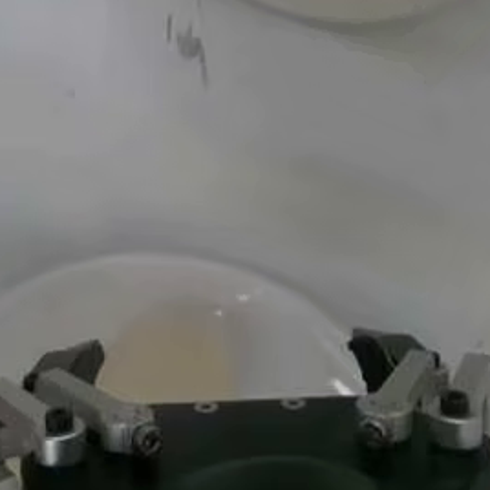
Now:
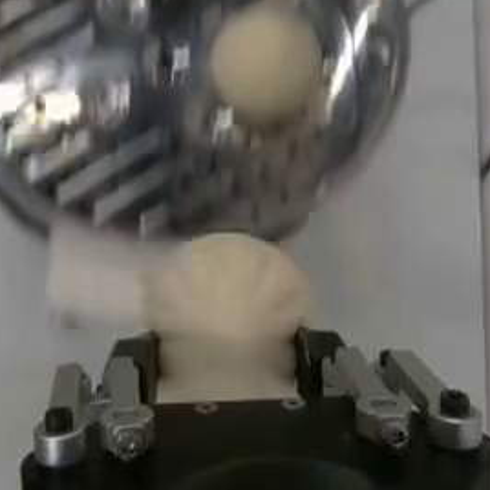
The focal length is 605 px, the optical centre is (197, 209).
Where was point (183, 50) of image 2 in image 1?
out of view
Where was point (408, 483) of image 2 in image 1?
on the gripper
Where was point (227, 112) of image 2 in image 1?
out of view
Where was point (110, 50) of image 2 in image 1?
out of view
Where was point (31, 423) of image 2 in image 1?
[130, 156]
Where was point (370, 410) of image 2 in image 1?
on the gripper
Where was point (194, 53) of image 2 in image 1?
out of view
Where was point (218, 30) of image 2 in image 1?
out of view
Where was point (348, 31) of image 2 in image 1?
out of view
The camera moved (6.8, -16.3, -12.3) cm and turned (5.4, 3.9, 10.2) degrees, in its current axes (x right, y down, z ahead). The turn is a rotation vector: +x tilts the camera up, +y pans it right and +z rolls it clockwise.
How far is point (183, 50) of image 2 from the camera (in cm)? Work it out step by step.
Match in image 1: out of view, so can't triangulate
Depth ≈ 42.3 cm
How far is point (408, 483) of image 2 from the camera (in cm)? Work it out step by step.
Match in image 1: it moves with the camera, so can't triangulate
Depth ≈ 13.4 cm
